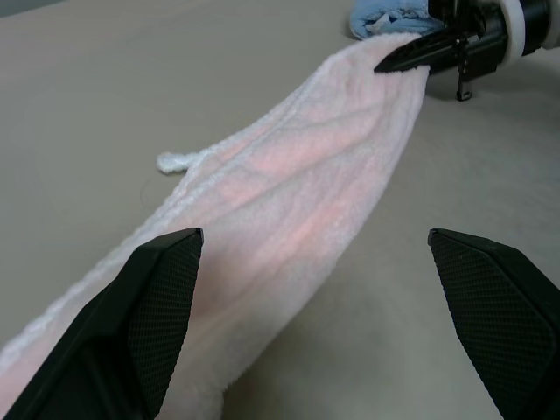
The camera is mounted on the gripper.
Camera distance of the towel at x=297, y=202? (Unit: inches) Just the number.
7.7
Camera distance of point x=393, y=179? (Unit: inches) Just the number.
9.6
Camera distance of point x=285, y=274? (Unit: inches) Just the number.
7.1
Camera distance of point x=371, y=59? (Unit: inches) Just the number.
11.3
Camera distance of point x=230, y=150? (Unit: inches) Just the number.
9.4
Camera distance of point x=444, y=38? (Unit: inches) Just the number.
11.0
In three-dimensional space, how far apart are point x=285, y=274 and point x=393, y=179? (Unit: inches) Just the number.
4.5
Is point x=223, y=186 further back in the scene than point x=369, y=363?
Yes.
